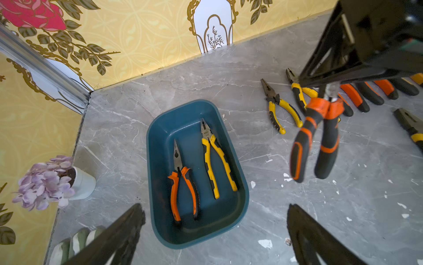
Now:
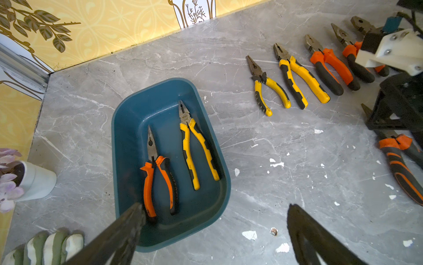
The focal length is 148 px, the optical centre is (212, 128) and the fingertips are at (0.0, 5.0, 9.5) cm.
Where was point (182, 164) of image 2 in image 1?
[204, 175]
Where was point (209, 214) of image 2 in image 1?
[228, 221]
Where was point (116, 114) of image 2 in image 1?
[150, 129]
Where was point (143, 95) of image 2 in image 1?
[171, 113]
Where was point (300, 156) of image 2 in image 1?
[313, 172]
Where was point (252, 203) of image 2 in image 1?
[268, 214]
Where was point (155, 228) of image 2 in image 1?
[179, 231]
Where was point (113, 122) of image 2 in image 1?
[148, 136]
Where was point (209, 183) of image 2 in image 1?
[228, 193]
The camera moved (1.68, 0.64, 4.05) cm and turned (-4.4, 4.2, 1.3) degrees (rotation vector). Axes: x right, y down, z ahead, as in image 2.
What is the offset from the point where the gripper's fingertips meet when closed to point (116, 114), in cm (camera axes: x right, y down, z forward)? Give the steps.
Same point in image 1: (150, 129)
Lens distortion: small
Without the rotation = (150, 129) rotated by (4.4, -4.2, -1.3) degrees = (137, 119)
Disparity in x = 137 - 116 = 21 px
Pixels from centre = 137 - 212 = -75 px
Depth = (focal length * move right - pixels from centre * move ahead) / disparity = (148 * 1.68 - (-75) * 4.05) / 21 = (248.64 - (-303.75)) / 21 = 552.39 / 21 = 26.3 cm
Right of the camera: about -17.2 cm
Down from the camera: about -2.3 cm
From the fingertips = (right, down, depth) - fingertips = (-17.2, -2.3, 26.3) - (0.0, 5.0, 9.5) = (-17.2, -7.3, 16.8) cm
If I closed now, would that point be between the fingertips? no
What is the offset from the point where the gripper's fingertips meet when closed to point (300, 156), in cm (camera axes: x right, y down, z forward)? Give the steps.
Same point in image 1: (313, 172)
Lens distortion: small
Without the rotation = (313, 172) rotated by (4.4, -4.2, -1.3) degrees = (297, 156)
Disparity in x = 297 - 300 = -3 px, too small to triangulate
Depth: about 26.1 cm
Right of the camera: about 15.5 cm
Down from the camera: about 4.6 cm
From the fingertips = (right, down, depth) - fingertips = (15.5, 4.6, 26.1) - (0.0, 5.0, 9.5) = (15.5, -0.4, 16.6) cm
If I closed now, would that point be between the fingertips? no
